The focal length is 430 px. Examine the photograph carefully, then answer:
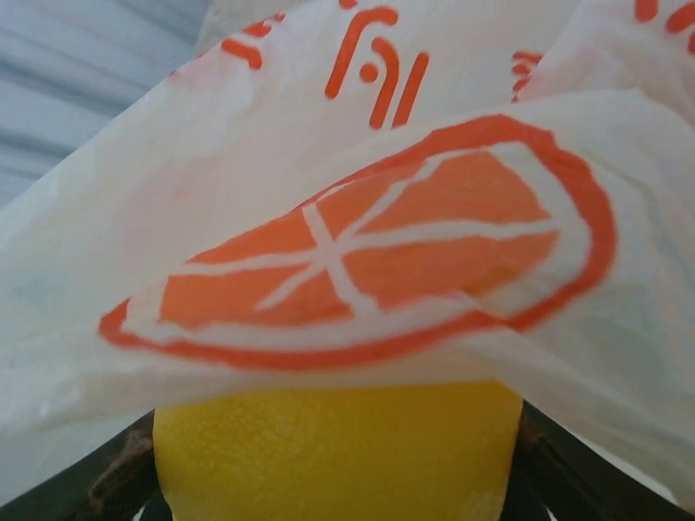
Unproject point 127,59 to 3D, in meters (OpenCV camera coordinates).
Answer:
(-0.246, -0.225, 0.480)

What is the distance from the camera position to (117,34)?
0.46 m

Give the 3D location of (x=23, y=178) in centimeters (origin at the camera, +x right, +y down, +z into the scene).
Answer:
(-36.2, -8.9, 47.6)

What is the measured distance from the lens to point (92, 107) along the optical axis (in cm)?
48.4

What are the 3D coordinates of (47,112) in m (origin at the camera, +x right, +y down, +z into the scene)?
(-0.323, -0.158, 0.459)

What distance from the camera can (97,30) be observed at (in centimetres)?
45.0

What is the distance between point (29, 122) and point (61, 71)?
0.212ft

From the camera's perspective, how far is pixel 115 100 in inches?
19.44

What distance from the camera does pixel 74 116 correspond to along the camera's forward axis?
1.564ft

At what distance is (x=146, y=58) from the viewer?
49.1cm

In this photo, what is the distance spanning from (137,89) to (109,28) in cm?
6.7

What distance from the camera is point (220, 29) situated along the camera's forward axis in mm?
418

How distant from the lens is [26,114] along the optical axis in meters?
0.45

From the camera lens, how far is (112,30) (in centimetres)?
45.8
